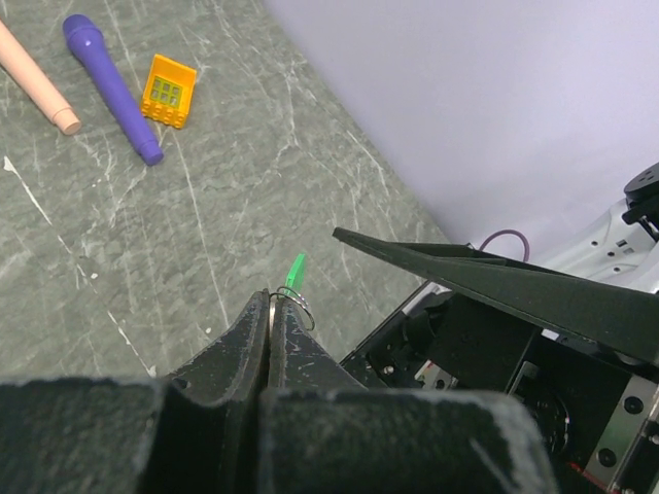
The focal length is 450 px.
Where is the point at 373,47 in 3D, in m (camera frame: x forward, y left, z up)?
(0.844, -0.081, 0.374)

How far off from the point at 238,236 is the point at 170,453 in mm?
573

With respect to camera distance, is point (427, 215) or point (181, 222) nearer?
point (181, 222)

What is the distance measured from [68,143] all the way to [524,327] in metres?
0.556

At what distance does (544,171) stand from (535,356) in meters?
0.646

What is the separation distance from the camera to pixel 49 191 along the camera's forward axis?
1.601 feet

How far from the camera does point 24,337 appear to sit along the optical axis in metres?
0.409

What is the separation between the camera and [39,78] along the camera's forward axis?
515 millimetres

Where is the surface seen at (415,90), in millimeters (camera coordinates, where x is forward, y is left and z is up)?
(830, -156, 288)

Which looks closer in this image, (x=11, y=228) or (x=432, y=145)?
(x=11, y=228)

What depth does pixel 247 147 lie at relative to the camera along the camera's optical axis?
69.4 centimetres

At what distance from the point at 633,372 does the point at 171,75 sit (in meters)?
0.671

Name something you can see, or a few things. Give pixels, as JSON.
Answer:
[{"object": "keyring", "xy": [301, 303]}]

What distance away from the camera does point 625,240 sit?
0.468 metres

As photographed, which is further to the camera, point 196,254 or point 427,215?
point 427,215

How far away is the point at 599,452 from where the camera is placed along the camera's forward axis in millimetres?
159

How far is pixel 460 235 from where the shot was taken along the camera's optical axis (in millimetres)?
893

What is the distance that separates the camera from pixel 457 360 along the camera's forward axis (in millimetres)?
197
